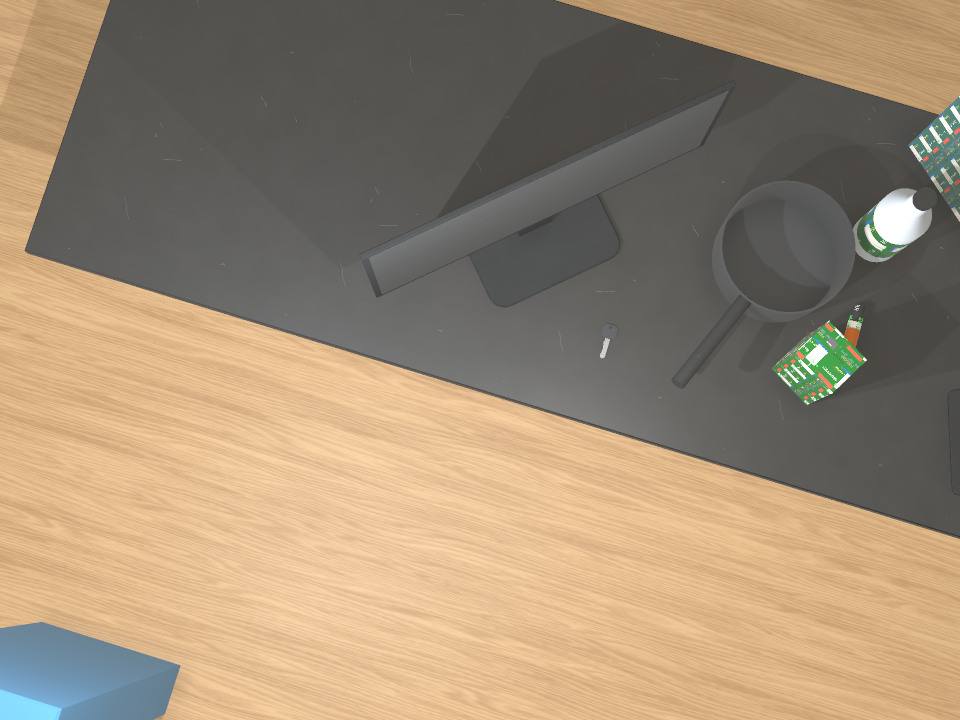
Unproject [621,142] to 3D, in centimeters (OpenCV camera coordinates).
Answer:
(18.4, -28.3, 224.7)

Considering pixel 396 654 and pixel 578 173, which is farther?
pixel 396 654

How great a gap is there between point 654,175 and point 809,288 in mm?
295

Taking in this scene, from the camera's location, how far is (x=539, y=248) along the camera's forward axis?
2.652 metres

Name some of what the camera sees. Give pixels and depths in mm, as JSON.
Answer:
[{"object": "box", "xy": [819, 363], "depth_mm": 2444}, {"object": "battery", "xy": [854, 323], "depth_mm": 2628}]

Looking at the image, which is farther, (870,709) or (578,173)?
(870,709)

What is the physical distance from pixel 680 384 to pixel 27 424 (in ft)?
4.801

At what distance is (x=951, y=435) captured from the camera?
2.622 m

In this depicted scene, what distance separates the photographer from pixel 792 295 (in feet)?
8.694

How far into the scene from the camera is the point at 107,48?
2.697 m

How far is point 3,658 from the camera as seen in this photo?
2.672 m

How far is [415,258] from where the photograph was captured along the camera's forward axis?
2.369 m

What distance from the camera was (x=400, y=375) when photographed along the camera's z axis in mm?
3378

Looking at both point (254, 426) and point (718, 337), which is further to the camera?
point (254, 426)

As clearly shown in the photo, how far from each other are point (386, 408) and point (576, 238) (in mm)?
839

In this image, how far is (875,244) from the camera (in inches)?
100.76

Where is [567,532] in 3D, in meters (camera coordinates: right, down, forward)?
(0.169, 0.334, 3.344)

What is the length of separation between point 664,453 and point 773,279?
777mm
